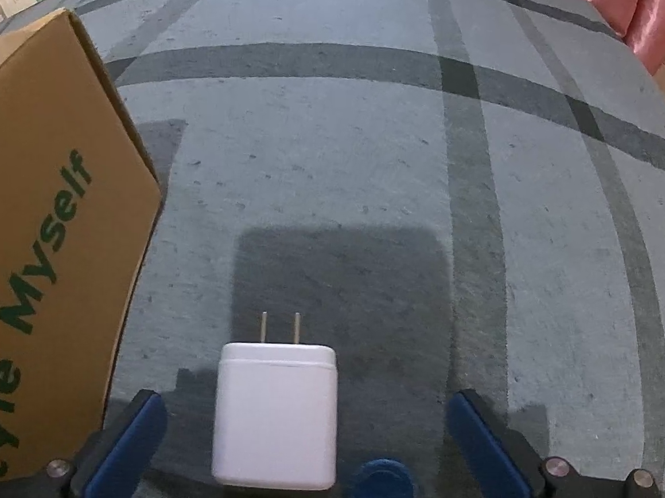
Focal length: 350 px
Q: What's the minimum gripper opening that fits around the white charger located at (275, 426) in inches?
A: 1.6 inches
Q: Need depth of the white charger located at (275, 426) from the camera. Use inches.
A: 4.3 inches
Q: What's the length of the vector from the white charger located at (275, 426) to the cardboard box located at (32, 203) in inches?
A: 4.2 inches
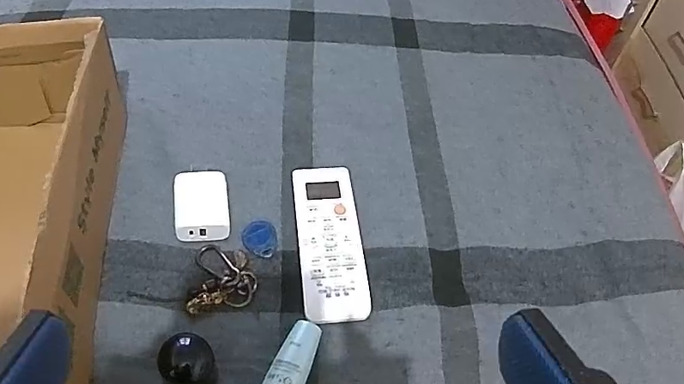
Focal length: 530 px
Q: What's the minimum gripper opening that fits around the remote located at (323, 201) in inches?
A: 1.9 inches
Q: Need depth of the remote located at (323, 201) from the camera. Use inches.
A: 16.5 inches
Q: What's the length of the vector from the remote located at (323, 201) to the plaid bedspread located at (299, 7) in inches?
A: 10.7 inches
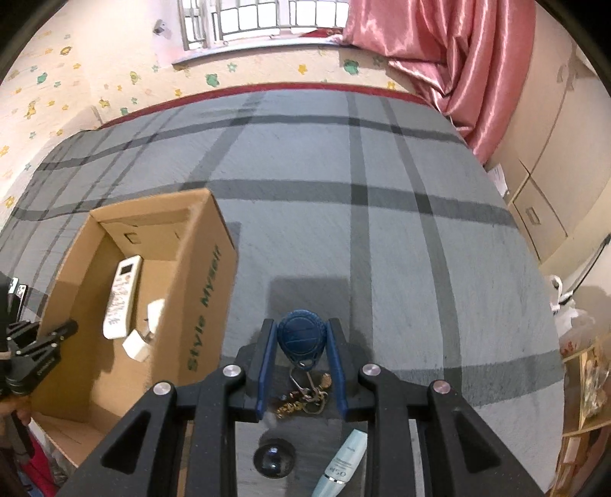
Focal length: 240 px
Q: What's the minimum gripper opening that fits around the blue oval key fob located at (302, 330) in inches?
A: 1.1 inches
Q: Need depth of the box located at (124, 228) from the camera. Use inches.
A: 10.2 inches
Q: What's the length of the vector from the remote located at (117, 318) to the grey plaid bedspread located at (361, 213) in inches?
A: 15.1 inches
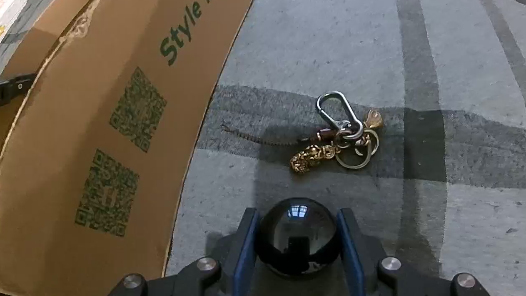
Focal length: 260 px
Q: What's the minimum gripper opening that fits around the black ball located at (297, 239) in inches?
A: 1.4 inches
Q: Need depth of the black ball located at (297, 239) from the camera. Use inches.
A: 3.8 inches
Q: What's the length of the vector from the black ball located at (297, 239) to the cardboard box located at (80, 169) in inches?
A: 3.6 inches
